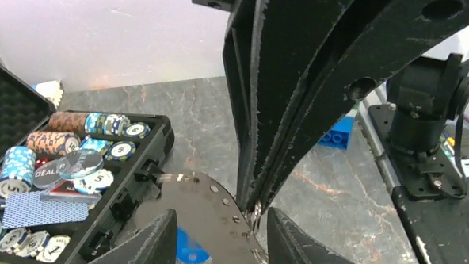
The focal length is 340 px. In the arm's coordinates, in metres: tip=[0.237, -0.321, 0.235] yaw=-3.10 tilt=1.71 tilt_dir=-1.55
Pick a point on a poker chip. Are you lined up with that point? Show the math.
Poker chip: pixel (123, 148)
Where the gripper would land if lowered vertically: (226, 235)
Gap right in the picture ≈ -0.164 m
Gap up in the picture ≈ 0.271 m
Picture right, in the arm's axes = (cos(yaw), sin(yaw)) = (cos(-3.10), sin(-3.10)) = (-0.999, -0.042)
Picture up, in the arm's axes = (-sin(yaw), cos(yaw)) = (0.042, -0.999)
Move = gap right × picture right + gap up × picture up = -0.164 × (-0.999, -0.042) + 0.271 × (0.042, -0.999) = (0.175, -0.264) m
Goal = tip + move = (0.237, -0.321) + (0.175, -0.264) = (0.412, -0.585) m
Length of the move = √(0.175² + (-0.264)²) = 0.317 m
Lined up (within 0.02 m)? 0.317 ≥ 0.02, so no
